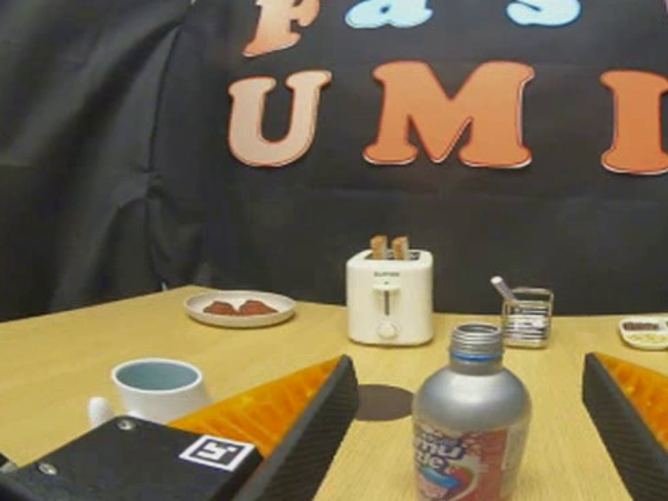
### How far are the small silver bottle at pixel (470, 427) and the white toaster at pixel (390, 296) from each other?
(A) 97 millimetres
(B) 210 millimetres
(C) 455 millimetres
(C) 455 millimetres

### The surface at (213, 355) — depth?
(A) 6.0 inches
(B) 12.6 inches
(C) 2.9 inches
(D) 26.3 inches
(D) 26.3 inches

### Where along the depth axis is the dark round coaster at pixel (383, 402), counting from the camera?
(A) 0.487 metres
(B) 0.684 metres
(A) 0.487 metres

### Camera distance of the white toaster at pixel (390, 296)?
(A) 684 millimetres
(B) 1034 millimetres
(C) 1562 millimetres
(A) 684 millimetres

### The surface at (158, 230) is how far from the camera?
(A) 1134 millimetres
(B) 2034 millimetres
(A) 1134 millimetres

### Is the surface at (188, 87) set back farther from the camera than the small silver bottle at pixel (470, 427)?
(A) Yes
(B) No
(A) Yes

